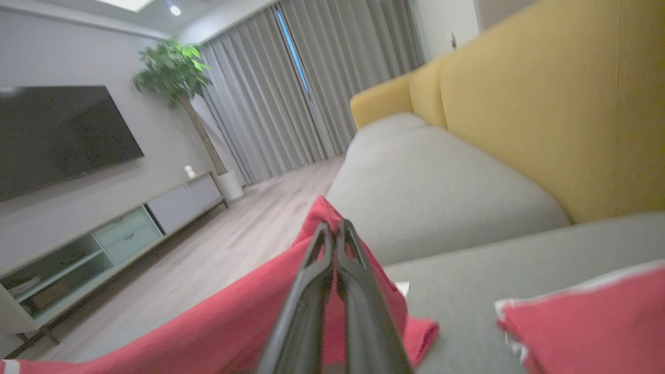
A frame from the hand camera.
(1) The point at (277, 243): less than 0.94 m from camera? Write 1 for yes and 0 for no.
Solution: 0
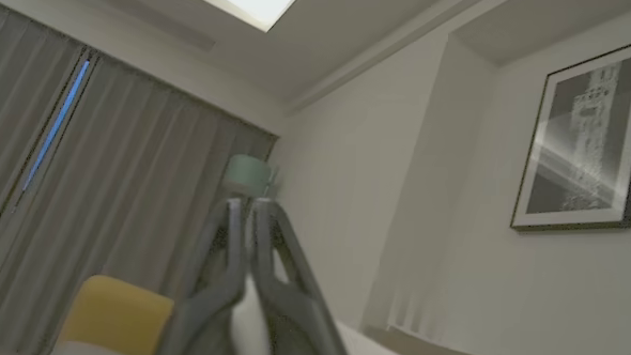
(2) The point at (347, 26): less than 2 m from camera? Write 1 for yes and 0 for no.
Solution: 0
